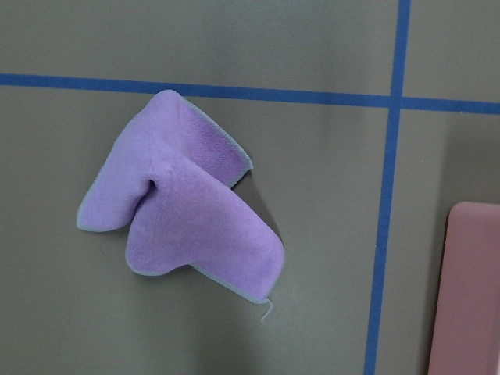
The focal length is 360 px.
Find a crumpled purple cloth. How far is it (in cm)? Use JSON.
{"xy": [180, 226], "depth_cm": 26.2}
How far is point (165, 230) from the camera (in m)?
0.262
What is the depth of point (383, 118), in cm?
30.9
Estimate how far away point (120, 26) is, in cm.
30.8
